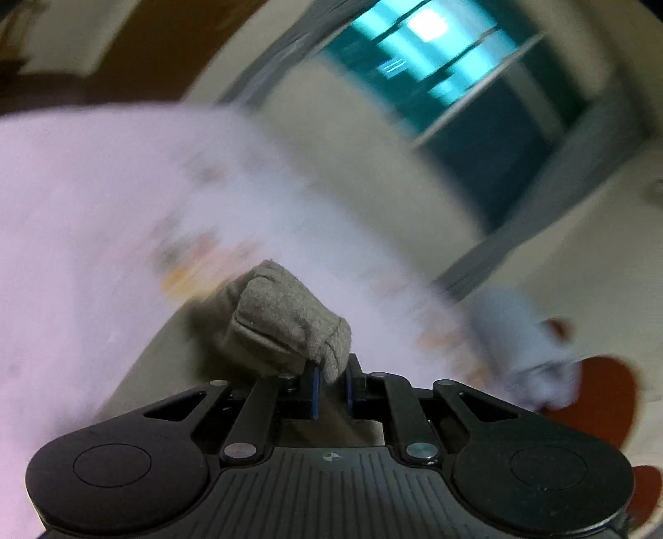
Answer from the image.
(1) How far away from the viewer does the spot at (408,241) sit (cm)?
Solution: 182.2 cm.
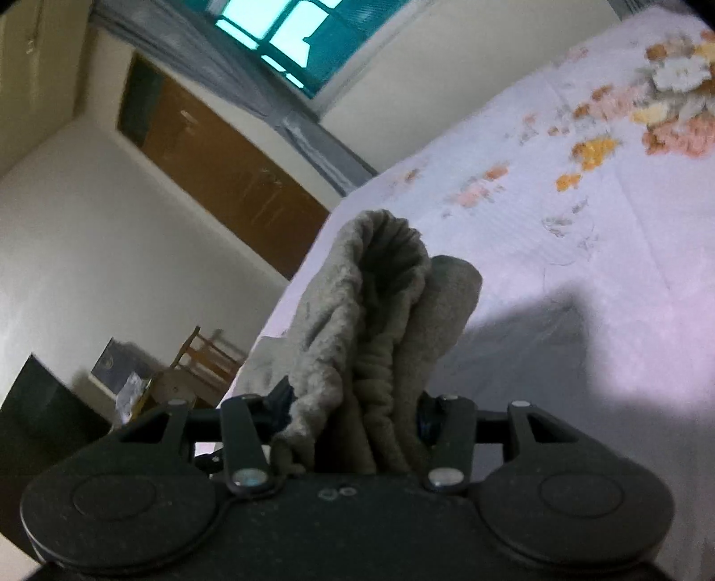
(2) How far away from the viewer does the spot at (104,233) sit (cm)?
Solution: 197.2 cm.
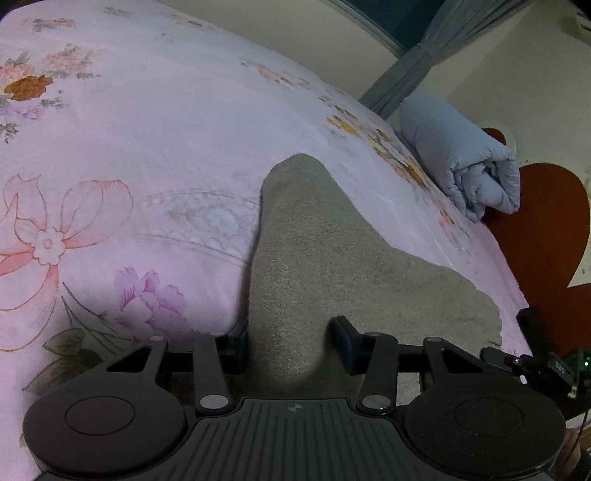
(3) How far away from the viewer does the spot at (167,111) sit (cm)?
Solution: 23.0 cm.
